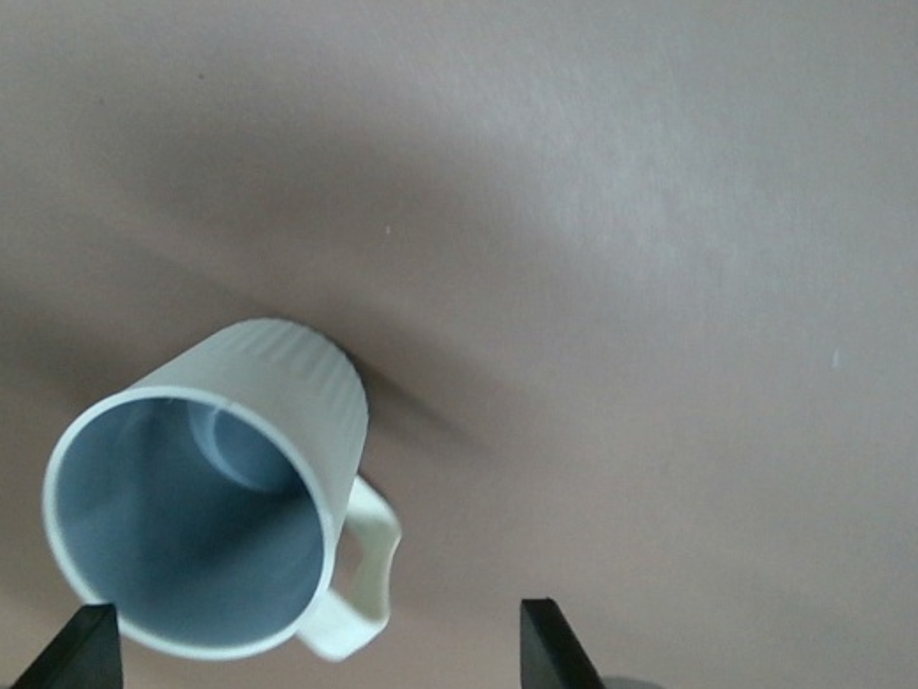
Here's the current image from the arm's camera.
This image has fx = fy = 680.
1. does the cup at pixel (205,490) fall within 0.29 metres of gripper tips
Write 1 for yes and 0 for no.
1
